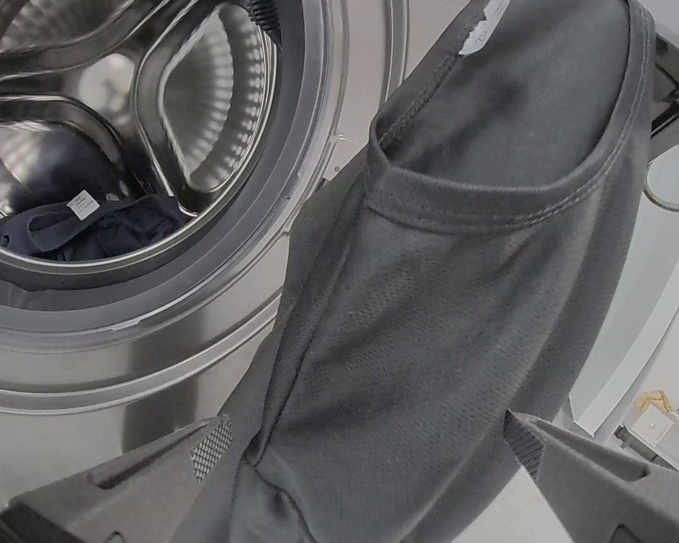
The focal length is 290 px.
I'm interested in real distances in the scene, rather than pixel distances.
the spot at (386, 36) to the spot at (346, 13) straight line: 4 centimetres
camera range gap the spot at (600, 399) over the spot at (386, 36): 89 centimetres
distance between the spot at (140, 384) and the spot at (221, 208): 17 centimetres
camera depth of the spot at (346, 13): 16 centimetres
